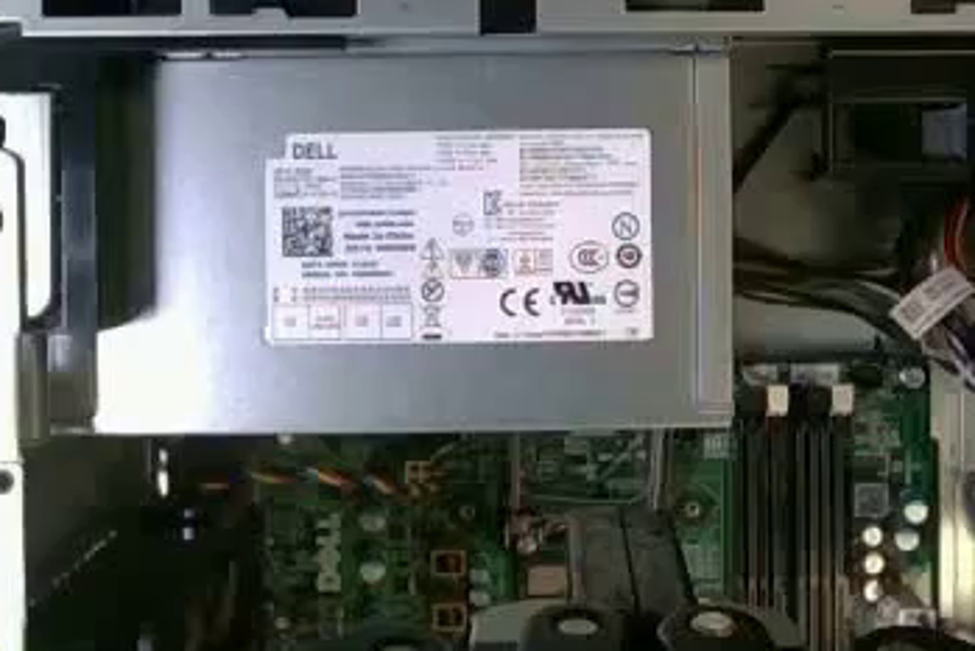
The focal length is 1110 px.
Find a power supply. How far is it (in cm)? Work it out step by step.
Position in the image: (434, 238)
Edge pixels: (153, 244), (728, 238)
Span in the image = √((728 − 153)² + (244 − 238)²) = 575 px
Real span ≈ 11.6 cm
Depth = focal length × real span ÷ span in the image = 1110 × 11.6 ÷ 575 = 22.4 cm
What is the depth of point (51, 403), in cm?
22.1
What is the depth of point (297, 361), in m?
0.223
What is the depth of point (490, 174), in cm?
22.3
